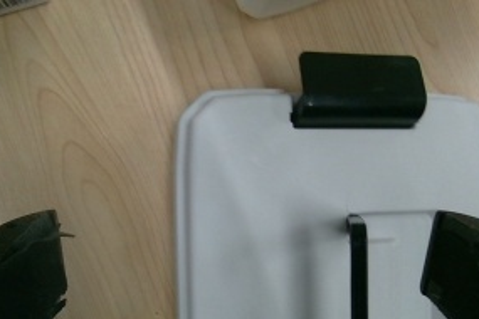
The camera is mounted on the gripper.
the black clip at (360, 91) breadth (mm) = 35
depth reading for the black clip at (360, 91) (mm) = 175
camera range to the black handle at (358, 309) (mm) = 181
